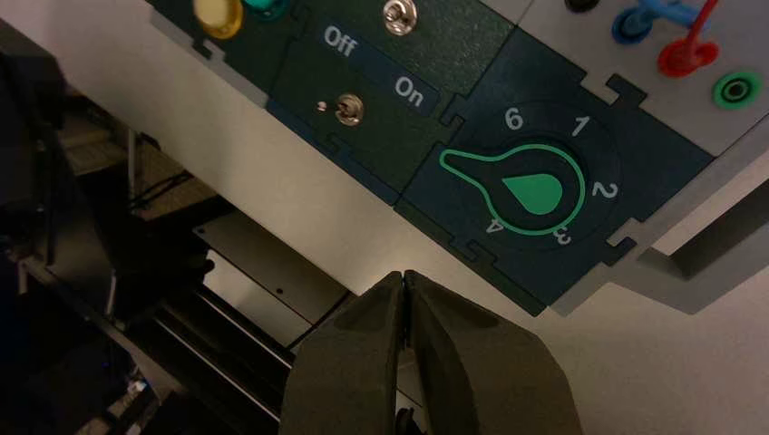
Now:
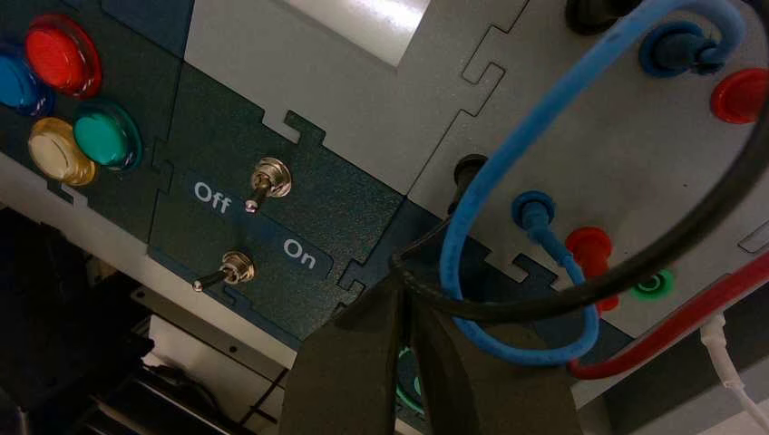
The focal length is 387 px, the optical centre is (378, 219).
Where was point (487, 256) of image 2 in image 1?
[583, 79]
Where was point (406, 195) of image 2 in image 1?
[517, 23]
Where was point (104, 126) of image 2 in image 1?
out of view
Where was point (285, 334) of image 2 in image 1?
[377, 182]
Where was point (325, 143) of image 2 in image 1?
out of view
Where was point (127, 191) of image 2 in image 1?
[263, 42]
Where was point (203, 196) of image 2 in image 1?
[332, 40]
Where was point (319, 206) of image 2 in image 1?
[436, 40]
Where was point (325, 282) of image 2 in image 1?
[427, 119]
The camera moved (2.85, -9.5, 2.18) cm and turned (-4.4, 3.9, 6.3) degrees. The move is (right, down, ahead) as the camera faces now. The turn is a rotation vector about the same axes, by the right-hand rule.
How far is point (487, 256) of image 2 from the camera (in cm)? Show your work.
In image 1: (583, 79)
Lens distortion: small
With the camera's turn undone = (583, 79) rotated by (4.4, -3.9, -6.3) degrees = (539, 29)
Shift in y = 29 - 256 = -227 px
Pixels from centre = 29 - 219 = -190 px
Depth = (focal length × move down - pixels from centre × move ahead) / shift = (387 × (-9.5) - (-190) × 2.18) / (-227) = (-3676.5 - (-414.2)) / (-227) = -3262.3 / (-227) = 14.4 cm
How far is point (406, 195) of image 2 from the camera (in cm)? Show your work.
In image 1: (517, 23)
Lens distortion: small
With the camera's turn undone = (517, 23) rotated by (4.4, -3.9, -6.3) degrees = (469, -25)
Shift in y = -25 - 195 = -220 px
Pixels from centre = -25 - 219 = -244 px
Depth = (focal length × move down - pixels from centre × move ahead) / shift = (387 × (-9.5) - (-244) × 2.18) / (-220) = (-3676.5 - (-531.92)) / (-220) = -3144.58 / (-220) = 14.3 cm
